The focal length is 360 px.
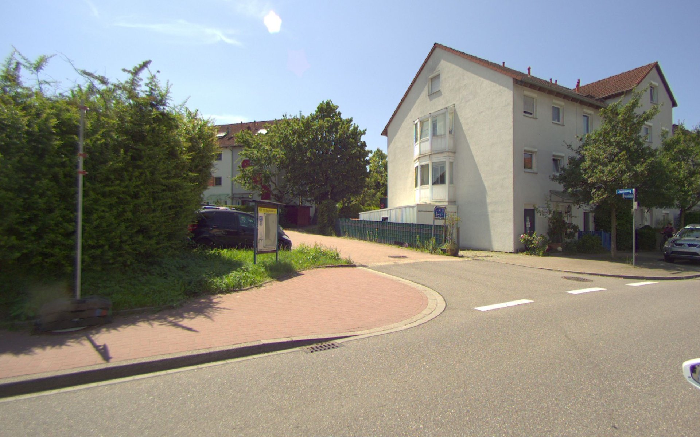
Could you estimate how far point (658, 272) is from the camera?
1116 cm

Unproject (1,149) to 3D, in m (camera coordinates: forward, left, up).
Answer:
(5.07, 4.96, 0.97)

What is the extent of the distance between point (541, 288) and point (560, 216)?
1369 centimetres

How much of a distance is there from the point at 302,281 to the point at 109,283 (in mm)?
3697

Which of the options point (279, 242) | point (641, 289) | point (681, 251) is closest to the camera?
point (641, 289)

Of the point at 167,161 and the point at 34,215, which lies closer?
the point at 34,215

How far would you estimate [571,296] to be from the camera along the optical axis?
7497 millimetres

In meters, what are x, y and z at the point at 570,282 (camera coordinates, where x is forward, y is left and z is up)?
(9.18, -5.57, -1.49)

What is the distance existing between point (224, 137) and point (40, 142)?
37.4 m

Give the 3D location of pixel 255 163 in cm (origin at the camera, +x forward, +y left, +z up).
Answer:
(3840, 1040, 594)

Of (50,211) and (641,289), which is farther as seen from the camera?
(641,289)

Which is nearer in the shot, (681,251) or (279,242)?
(279,242)

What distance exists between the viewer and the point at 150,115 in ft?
22.7

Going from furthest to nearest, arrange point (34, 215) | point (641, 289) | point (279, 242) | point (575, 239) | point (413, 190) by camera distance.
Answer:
point (413, 190) > point (575, 239) > point (279, 242) > point (641, 289) > point (34, 215)

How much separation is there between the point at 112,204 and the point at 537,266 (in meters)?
12.1

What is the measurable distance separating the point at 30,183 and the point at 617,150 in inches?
698

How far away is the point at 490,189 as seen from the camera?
1860cm

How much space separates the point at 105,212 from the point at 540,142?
19352 millimetres

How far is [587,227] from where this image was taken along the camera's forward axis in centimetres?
2131

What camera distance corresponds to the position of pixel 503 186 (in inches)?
707

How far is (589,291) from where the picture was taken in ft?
26.2

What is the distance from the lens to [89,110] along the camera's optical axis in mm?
6578

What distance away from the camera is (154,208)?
6.98m
